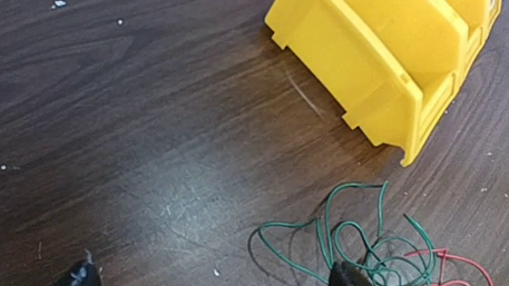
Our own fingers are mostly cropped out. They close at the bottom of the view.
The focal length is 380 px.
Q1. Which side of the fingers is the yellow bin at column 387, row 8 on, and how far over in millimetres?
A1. 164 millimetres right

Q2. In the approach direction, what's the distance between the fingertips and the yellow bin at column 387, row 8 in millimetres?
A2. ~266 millimetres

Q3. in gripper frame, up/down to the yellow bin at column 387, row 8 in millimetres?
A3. 23 millimetres up

